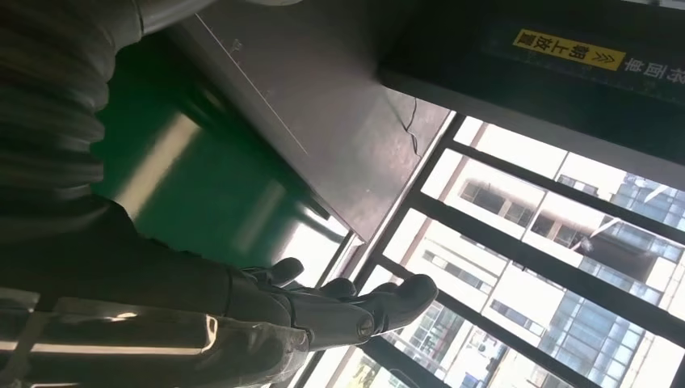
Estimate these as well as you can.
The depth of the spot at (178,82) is 24.2 cm.
